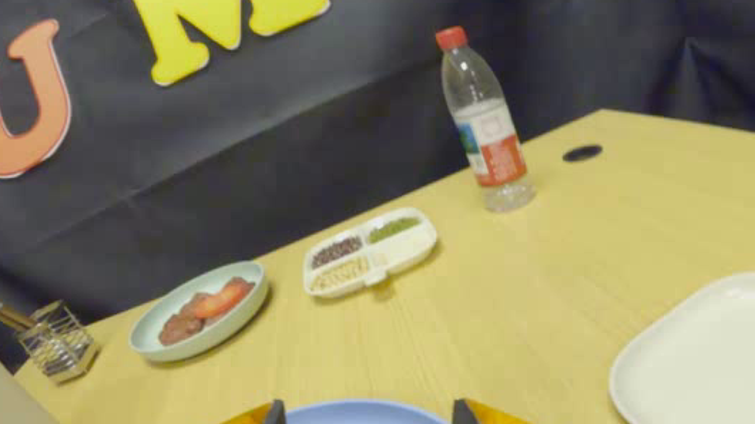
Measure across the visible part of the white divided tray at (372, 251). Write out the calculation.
True span ≈ 17.0 cm
Edges: (302, 282), (435, 227)
Span in the image = √((435 − 302)² + (282 − 227)²) = 144 px
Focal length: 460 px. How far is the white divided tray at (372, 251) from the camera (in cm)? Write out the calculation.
Distance = focal length × true span / span in the image = 460 × 17.0 / 144 = 54.3 cm
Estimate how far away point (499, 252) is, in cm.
43.6
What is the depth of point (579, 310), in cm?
30.3
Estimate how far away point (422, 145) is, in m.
0.84
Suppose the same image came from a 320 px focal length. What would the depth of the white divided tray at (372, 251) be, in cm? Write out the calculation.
Distance = focal length × true span / span in the image = 320 × 17.0 / 144 = 37.8 cm
